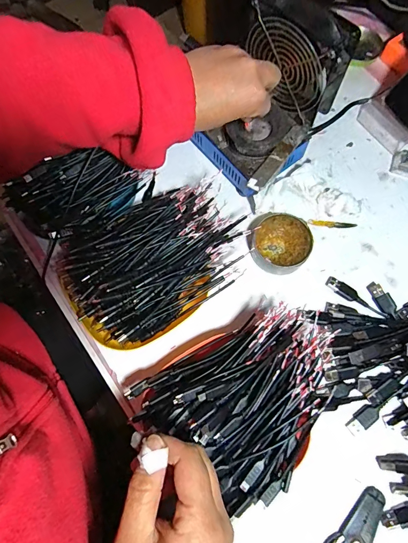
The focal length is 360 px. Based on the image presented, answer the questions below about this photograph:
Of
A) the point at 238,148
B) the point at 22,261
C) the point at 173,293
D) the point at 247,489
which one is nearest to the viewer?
the point at 247,489

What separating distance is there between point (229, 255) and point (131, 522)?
9.46 inches

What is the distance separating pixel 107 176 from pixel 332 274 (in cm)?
27.6

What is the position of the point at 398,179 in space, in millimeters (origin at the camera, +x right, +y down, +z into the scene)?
(238, -113, 441)

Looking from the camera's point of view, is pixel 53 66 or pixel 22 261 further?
pixel 22 261

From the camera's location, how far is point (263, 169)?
0.396 m

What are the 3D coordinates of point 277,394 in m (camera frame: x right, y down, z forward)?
(0.065, 0.109, 0.317)

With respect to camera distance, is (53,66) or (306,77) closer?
(53,66)

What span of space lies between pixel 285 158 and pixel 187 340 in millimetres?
228

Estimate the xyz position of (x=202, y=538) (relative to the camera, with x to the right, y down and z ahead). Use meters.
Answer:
(-0.001, 0.152, 0.204)

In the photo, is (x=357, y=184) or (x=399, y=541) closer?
(x=399, y=541)

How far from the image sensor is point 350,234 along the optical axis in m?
0.420

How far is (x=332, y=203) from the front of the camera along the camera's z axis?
410 mm

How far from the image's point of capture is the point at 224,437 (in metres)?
0.303

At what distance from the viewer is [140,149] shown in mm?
308

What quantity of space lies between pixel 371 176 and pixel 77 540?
47.1 cm

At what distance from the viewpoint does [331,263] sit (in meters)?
0.410

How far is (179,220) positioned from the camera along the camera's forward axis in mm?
369

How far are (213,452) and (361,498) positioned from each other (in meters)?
0.152

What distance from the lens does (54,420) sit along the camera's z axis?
339 millimetres

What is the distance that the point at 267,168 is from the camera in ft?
1.302

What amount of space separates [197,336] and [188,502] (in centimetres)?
18.1

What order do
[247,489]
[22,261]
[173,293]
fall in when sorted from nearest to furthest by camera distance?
[247,489]
[173,293]
[22,261]
